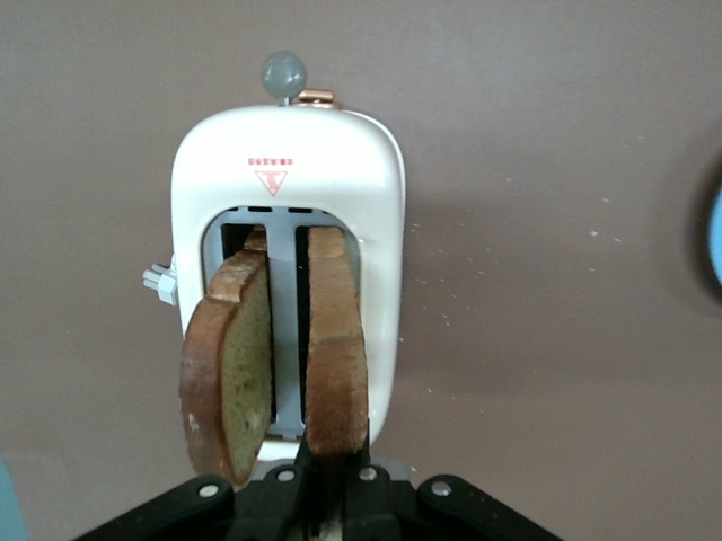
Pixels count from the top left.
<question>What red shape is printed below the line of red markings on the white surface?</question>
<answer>A downward-pointing triangle</answer>
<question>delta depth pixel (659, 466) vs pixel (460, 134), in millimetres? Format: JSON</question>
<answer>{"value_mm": 90}</answer>
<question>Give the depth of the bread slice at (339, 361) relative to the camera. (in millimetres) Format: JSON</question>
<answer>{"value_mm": 124}</answer>
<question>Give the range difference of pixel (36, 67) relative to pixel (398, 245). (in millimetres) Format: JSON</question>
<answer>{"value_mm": 126}</answer>
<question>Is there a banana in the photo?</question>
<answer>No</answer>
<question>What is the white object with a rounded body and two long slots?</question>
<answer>A toaster</answer>
